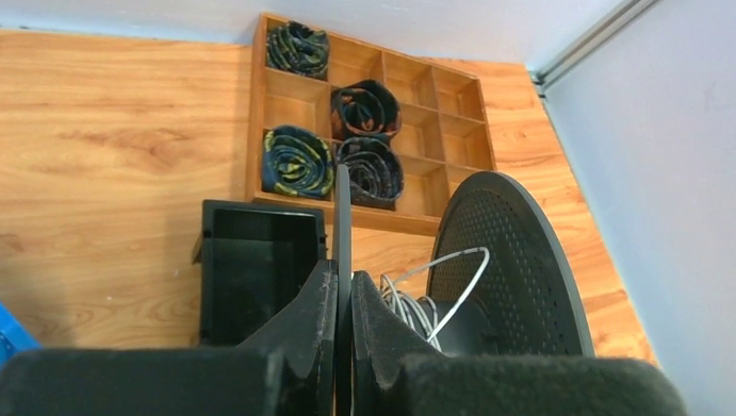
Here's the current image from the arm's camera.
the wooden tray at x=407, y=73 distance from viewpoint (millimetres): 703
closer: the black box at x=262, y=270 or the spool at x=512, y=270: spool
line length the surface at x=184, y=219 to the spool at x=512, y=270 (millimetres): 393
